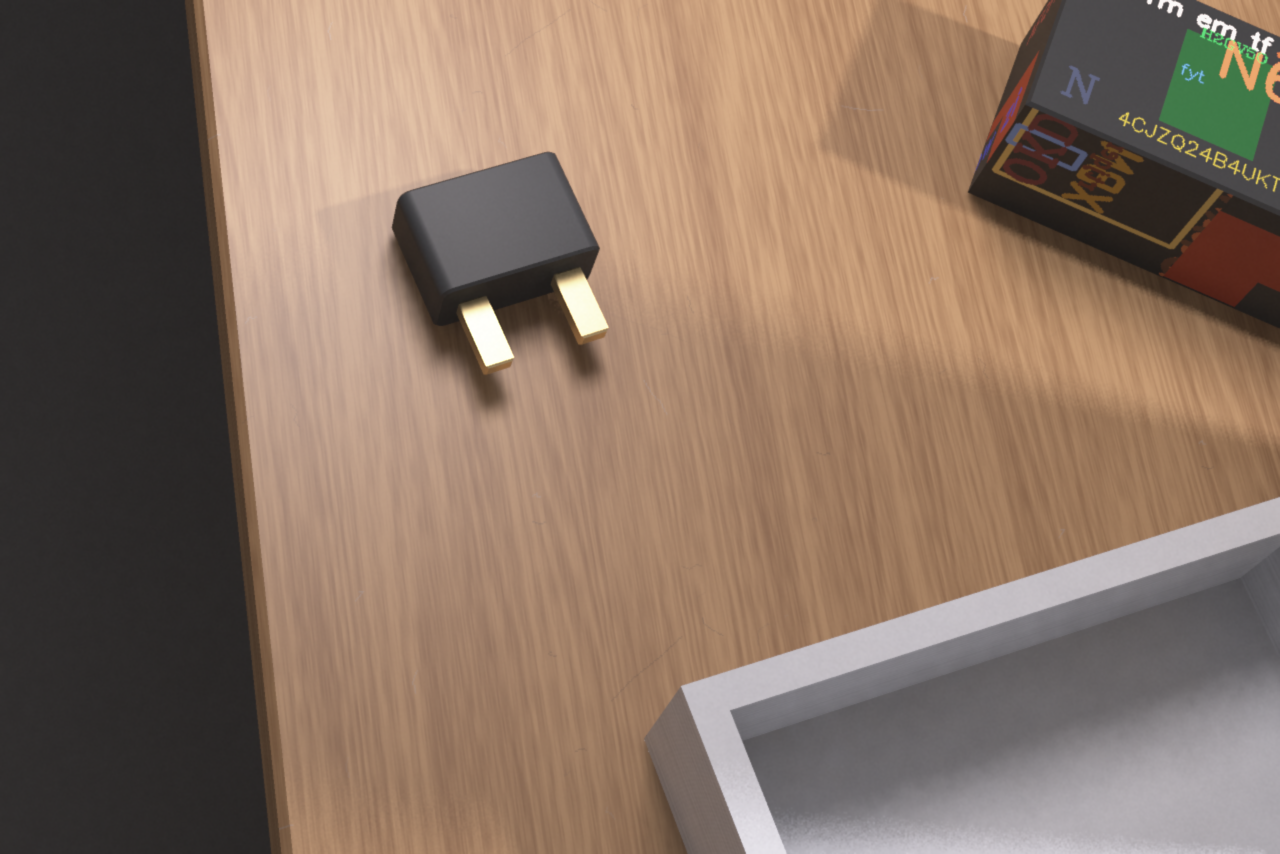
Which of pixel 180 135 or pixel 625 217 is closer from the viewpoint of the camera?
pixel 625 217

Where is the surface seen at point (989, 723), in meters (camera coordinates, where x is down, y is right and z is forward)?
(0.061, 0.072, 0.462)

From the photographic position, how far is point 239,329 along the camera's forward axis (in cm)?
46.9

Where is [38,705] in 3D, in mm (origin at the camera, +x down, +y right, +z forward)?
(138, -297, 1103)

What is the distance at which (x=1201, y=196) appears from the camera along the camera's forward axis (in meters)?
0.490

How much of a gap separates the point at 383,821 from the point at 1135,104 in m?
0.223

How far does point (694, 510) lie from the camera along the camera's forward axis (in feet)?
1.550

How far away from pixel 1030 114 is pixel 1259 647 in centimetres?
12.6

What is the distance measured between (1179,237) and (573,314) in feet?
0.462

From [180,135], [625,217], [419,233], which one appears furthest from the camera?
[180,135]

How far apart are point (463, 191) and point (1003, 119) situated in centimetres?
12.8

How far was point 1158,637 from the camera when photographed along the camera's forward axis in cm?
47.8

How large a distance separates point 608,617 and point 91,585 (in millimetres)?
729

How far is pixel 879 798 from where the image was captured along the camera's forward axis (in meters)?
0.451

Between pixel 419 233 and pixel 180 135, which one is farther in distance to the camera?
pixel 180 135

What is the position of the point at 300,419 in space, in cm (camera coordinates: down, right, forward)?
(-0.2, -7.0, 46.3)

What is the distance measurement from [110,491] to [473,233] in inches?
28.77

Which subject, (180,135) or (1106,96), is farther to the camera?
(180,135)

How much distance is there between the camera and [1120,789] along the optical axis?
46.2 cm

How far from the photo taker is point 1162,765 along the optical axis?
0.466 metres

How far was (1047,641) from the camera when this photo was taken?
473mm

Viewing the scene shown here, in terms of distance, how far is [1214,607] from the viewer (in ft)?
1.588

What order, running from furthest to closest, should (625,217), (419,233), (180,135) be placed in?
(180,135) → (625,217) → (419,233)
